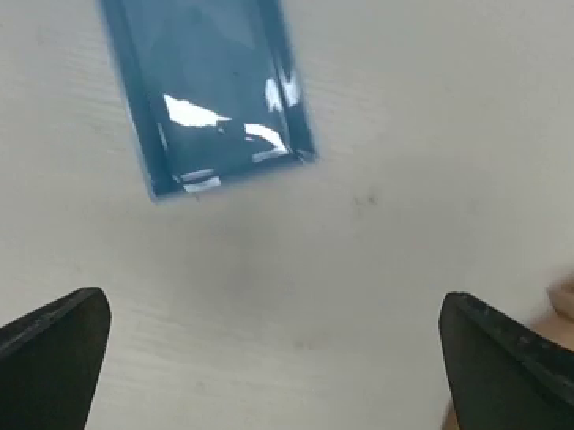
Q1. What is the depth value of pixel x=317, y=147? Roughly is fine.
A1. I'd say 34 centimetres.

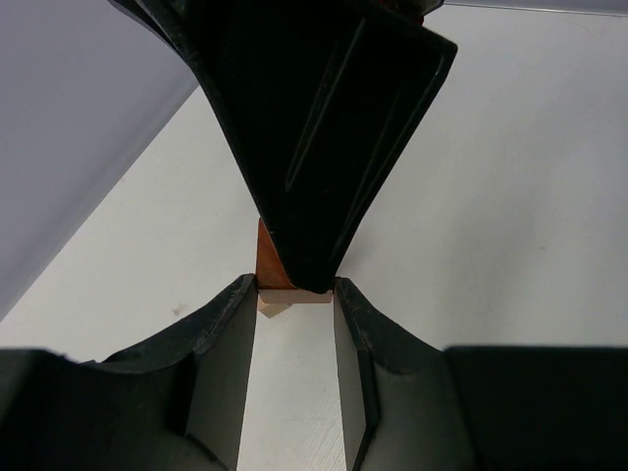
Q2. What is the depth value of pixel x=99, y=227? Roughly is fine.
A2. I'd say 59 centimetres.

